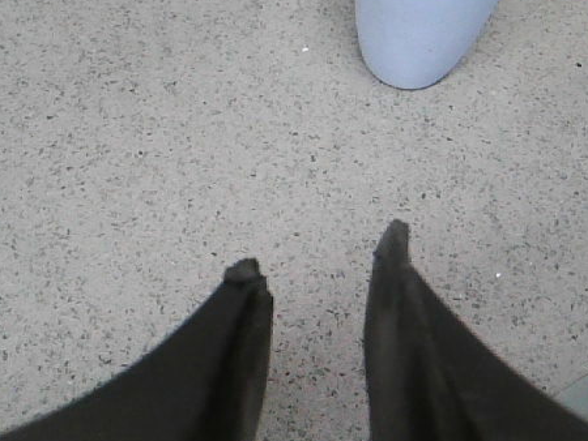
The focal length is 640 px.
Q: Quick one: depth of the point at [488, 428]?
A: 0.069 metres
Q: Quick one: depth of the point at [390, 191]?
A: 0.337 metres
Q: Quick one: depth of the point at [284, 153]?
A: 0.345 metres
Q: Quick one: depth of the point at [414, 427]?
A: 0.091 metres
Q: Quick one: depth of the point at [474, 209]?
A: 0.333 metres
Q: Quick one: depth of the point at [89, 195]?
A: 0.335 metres
